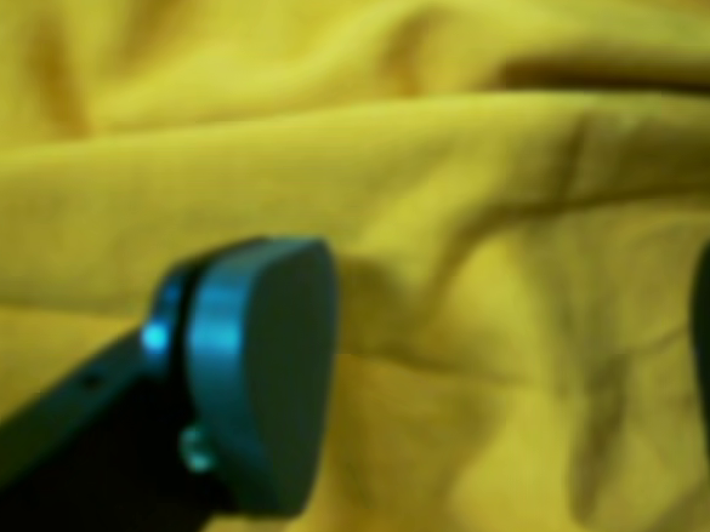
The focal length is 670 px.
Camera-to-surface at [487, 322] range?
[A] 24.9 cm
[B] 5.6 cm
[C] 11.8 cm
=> C
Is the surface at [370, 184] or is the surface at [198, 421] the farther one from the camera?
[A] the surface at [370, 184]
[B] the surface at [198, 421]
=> A
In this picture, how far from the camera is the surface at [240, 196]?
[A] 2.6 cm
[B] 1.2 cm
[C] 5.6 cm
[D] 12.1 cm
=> D
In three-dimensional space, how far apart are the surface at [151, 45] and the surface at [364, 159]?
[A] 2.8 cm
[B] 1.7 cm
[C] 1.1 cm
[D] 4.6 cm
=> D
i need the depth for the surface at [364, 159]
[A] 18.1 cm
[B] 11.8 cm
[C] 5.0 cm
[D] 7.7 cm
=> B
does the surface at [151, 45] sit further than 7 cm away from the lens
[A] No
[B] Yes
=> B
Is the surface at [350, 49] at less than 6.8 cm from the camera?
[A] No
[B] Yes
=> A
